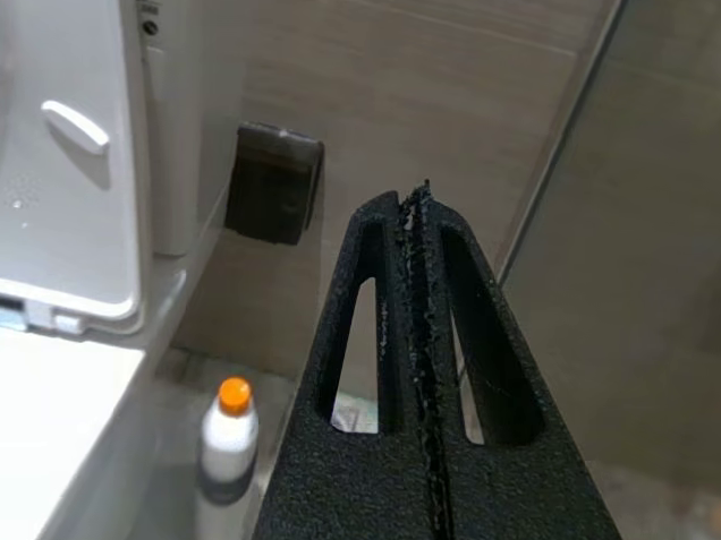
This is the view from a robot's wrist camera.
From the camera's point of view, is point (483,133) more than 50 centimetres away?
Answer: Yes
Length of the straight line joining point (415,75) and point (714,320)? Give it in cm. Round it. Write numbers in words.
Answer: Forty-four centimetres
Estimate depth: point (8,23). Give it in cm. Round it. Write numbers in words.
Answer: Forty-one centimetres
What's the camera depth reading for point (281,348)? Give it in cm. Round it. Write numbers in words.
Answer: One hundred two centimetres
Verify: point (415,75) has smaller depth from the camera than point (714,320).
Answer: Yes
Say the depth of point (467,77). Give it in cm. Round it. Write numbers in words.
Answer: Seventy-two centimetres
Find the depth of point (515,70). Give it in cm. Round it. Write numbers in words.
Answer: Seventy-one centimetres
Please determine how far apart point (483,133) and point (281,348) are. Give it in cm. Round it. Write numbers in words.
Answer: Forty-three centimetres
